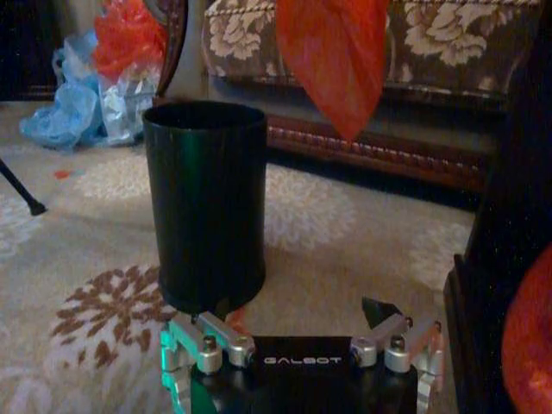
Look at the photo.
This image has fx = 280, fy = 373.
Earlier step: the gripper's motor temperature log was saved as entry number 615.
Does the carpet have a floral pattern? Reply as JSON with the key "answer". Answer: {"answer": "yes"}
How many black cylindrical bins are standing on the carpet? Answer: One
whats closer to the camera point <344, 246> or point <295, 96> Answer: Point <344, 246>
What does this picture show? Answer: A robot gripper faces a dark open-topped bin on a patterned carpet, with a floral sofa and red and blue plastic bags behind it.
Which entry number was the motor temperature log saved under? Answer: Entry number 615
